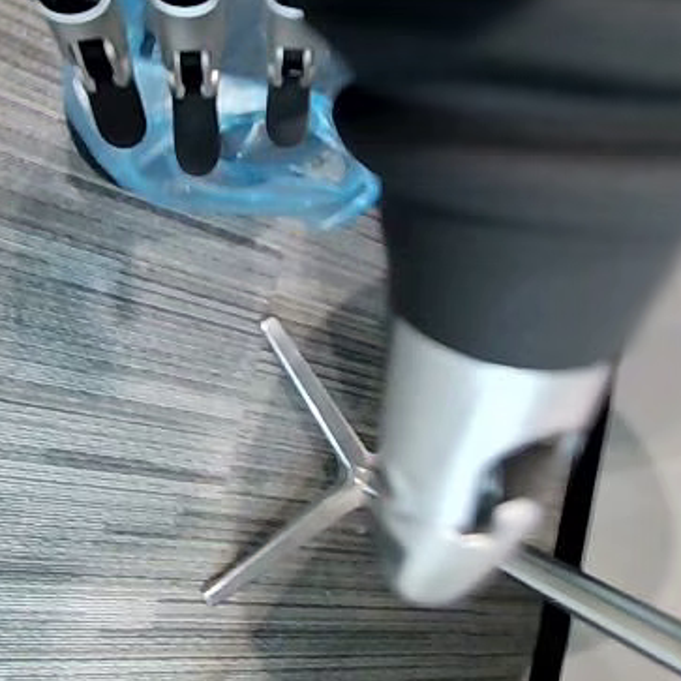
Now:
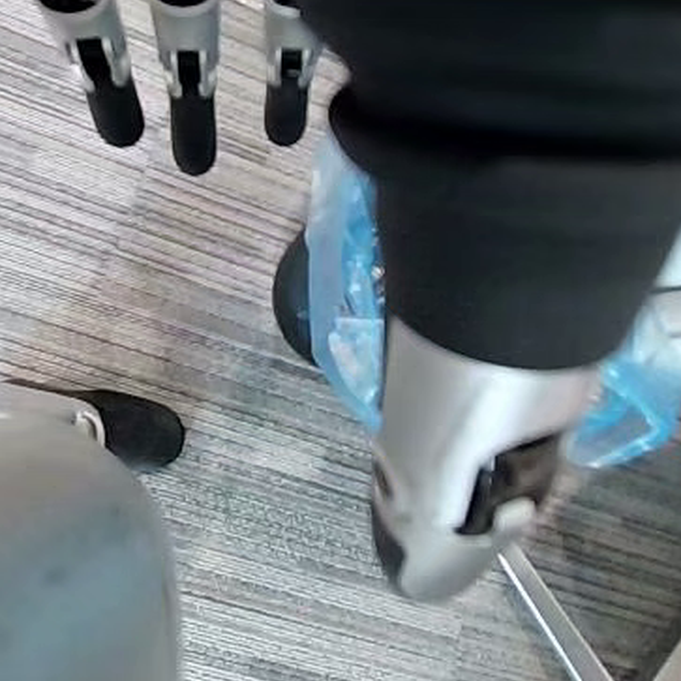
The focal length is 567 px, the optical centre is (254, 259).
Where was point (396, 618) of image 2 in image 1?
[187, 407]
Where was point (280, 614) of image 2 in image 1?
[76, 410]
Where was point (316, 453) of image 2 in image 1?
[113, 267]
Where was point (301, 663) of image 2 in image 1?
[97, 449]
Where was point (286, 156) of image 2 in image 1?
out of view
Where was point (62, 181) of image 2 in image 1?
out of view
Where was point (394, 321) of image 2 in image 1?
on the gripper
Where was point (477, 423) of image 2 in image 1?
on the gripper
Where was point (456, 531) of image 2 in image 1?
on the gripper
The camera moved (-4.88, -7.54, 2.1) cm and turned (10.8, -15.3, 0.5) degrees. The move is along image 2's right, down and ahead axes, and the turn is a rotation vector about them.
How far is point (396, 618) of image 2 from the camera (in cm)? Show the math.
Match in image 1: (187, 407)
Lens distortion: small
Without the rotation = (187, 407) rotated by (-10.8, 15.3, -0.5) degrees = (342, 530)
Shift in y = 530 - 618 = -88 px
Pixels from centre = 530 - 259 = 271 px
Depth = (focal length * move down - pixels from centre * move ahead) / shift = (567 * (-7.54) - 271 * 2.1) / (-88) = (-4275.18 - 569.1) / (-88) = -4844.28 / (-88) = 55.0 cm
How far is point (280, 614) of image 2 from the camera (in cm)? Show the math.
Match in image 1: (76, 410)
Lens distortion: small
Without the rotation = (76, 410) rotated by (-10.8, 15.3, -0.5) degrees = (228, 523)
Shift in y = 523 - 614 = -91 px
Pixels from centre = 523 - 259 = 264 px
Depth = (focal length * move down - pixels from centre * move ahead) / shift = (567 * (-7.54) - 264 * 2.1) / (-91) = (-4275.18 - 554.4) / (-91) = -4829.58 / (-91) = 53.1 cm
